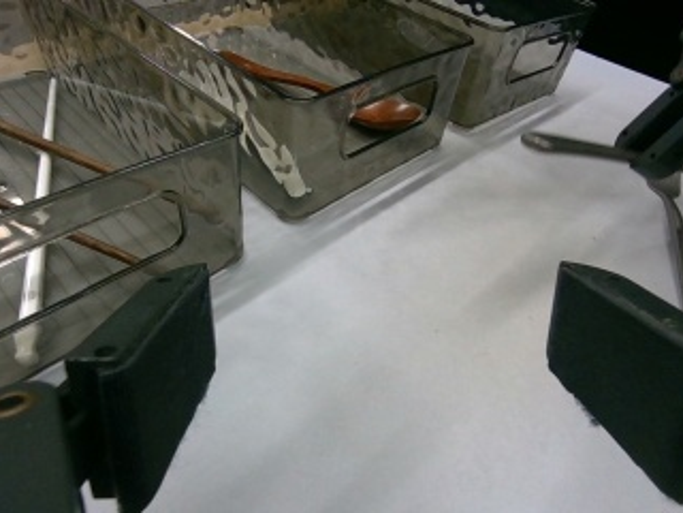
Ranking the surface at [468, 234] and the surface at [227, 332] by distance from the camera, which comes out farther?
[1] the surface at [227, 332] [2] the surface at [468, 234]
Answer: 2
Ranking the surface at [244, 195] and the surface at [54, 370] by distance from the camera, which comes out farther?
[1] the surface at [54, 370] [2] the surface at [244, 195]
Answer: 2
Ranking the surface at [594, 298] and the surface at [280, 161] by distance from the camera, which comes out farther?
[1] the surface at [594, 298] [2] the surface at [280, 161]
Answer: 2
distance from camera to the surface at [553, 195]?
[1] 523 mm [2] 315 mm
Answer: 2
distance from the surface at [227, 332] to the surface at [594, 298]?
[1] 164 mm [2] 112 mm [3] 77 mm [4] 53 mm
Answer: 1
